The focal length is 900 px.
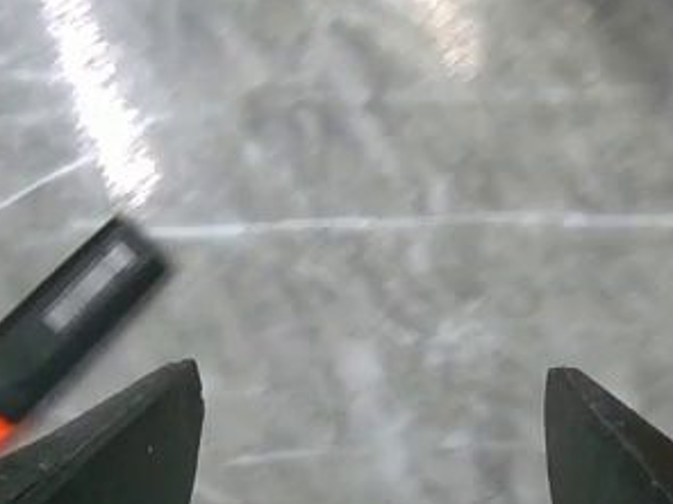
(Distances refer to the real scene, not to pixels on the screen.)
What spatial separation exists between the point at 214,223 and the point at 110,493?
0.19 m

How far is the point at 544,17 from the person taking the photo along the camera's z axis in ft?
0.94

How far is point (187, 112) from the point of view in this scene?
0.30m

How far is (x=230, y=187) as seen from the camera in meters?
0.30

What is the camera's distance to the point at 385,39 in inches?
11.44

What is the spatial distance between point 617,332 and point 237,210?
130 millimetres

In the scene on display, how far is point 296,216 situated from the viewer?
0.29 meters

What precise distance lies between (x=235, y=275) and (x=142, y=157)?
0.05 m

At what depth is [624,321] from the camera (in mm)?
285

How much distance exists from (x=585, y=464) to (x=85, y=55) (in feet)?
0.78

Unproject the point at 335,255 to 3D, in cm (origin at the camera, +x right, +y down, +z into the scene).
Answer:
(0.0, 0.1, 29.3)

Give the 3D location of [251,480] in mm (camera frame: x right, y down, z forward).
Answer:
(-28, 76, 297)

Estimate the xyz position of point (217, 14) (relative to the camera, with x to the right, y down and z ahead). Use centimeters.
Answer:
(-3.8, -7.7, 29.5)

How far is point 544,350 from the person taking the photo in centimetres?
28.8

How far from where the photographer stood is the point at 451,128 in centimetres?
28.9

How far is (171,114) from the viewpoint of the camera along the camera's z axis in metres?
0.30

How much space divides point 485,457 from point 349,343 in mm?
58
